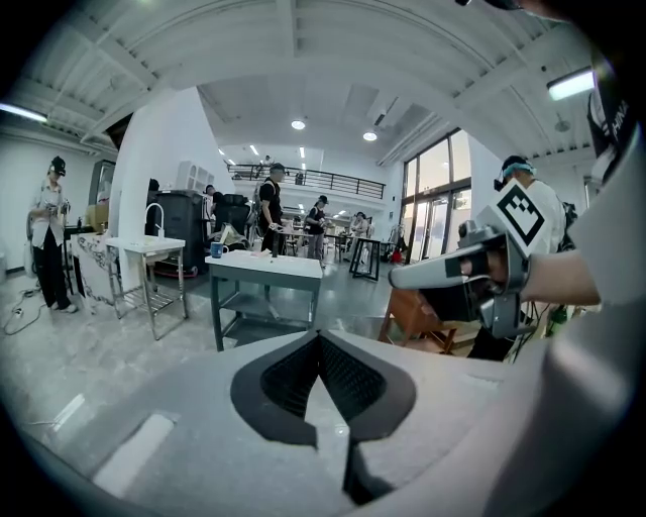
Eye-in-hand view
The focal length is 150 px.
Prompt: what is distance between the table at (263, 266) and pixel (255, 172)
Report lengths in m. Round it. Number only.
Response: 7.3

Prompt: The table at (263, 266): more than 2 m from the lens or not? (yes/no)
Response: no

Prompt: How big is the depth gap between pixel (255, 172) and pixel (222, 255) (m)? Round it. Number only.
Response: 5.4

